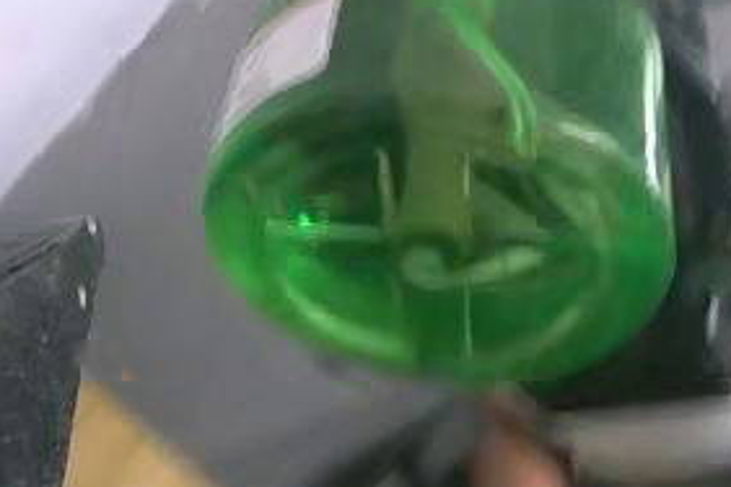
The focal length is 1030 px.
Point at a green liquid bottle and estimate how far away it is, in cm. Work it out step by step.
Pixel: (436, 198)
Endpoints: (233, 83), (668, 181)
Size in pixels = √((668 − 233)² + (181 − 83)²) = 446 px
Real size ≈ 5.3 cm
Distance = focal length × real size / size in pixels = 1030 × 5.3 / 446 = 12.2 cm
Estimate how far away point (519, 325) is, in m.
0.126
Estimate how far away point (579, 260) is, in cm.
12.0
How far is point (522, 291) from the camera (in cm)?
12.3
